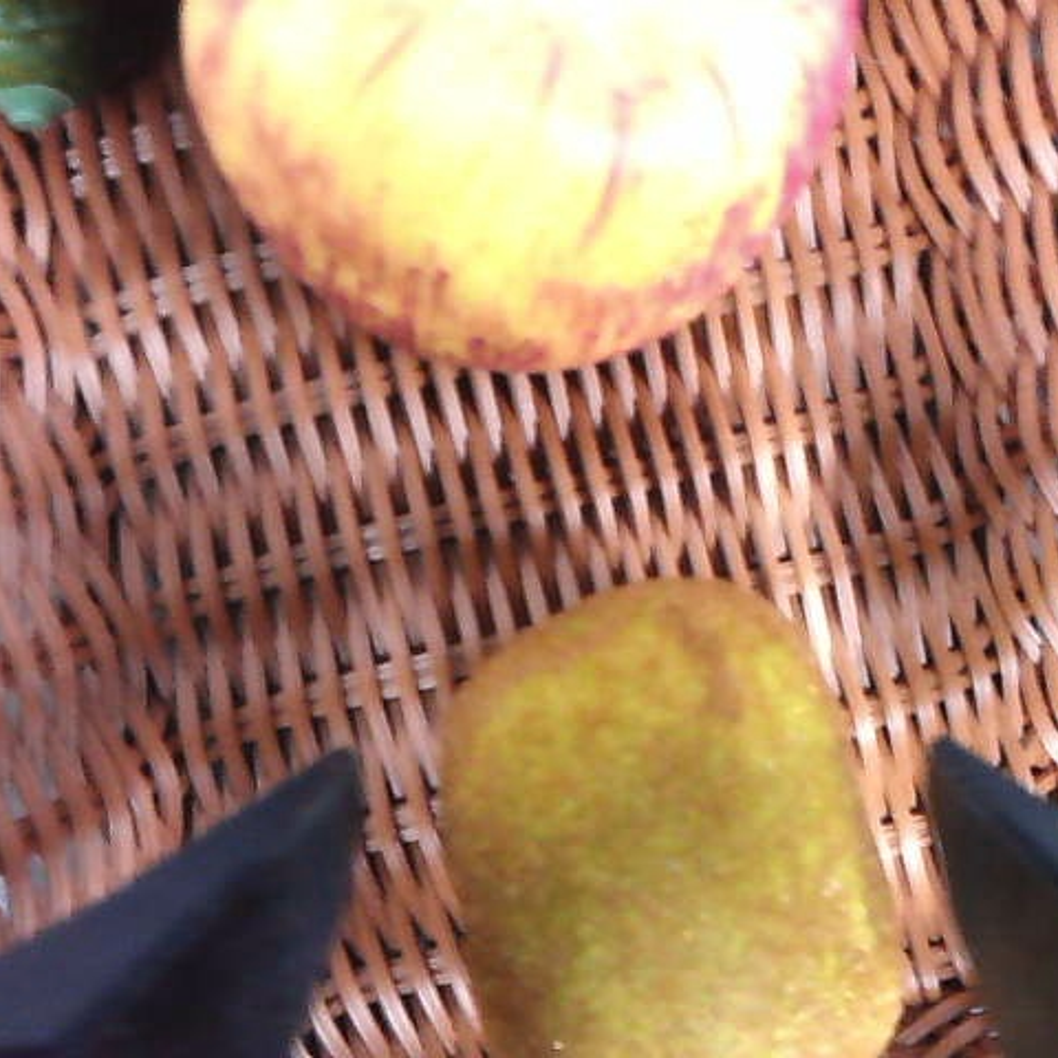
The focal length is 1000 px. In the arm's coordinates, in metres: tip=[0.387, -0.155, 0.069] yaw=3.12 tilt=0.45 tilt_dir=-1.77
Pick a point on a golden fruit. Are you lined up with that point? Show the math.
Golden fruit: at (666, 814)
Where the gripper would land: (655, 770)
Error right in the image ≈ 0.000 m
Error up in the image ≈ -0.001 m
Image right, in the arm's axes = (cos(yaw), sin(yaw)) = (cos(3.12), sin(3.12)) = (-1.000, 0.022)
Image up, in the arm's axes = (-sin(yaw), cos(yaw)) = (-0.022, -1.000)
Move = error right * image right + error up * image up = 0.000 * (-1.000, 0.022) + (-0.001) * (-0.022, -1.000) = (0.000, 0.001) m
Target = tip + move = (0.387, -0.155) + (0.000, 0.001) = (0.387, -0.154) m
Distance to move = sqrt(0.000^2 + 0.001^2) = 0.001 m
Lined up (within 0.02 m)? 0.001 < 0.02, so yes
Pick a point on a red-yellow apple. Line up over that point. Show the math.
Red-yellow apple: at (523, 155)
Where the gripper would land: (655, 770)
Error right in the image ≈ -0.014 m
Error up in the image ≈ 0.060 m
Image right, in the arm's axes = (cos(yaw), sin(yaw)) = (cos(3.12), sin(3.12)) = (-1.000, 0.022)
Image up, in the arm's axes = (-sin(yaw), cos(yaw)) = (-0.022, -1.000)
Move = error right * image right + error up * image up = -0.014 * (-1.000, 0.022) + 0.060 * (-0.022, -1.000) = (0.013, -0.060) m
Target = tip + move = (0.387, -0.155) + (0.013, -0.060) = (0.400, -0.215) m
Distance to move = sqrt(0.013^2 + (-0.060)^2) = 0.061 m
Already lined up (within 0.02 m)? 0.061 >= 0.02, so no
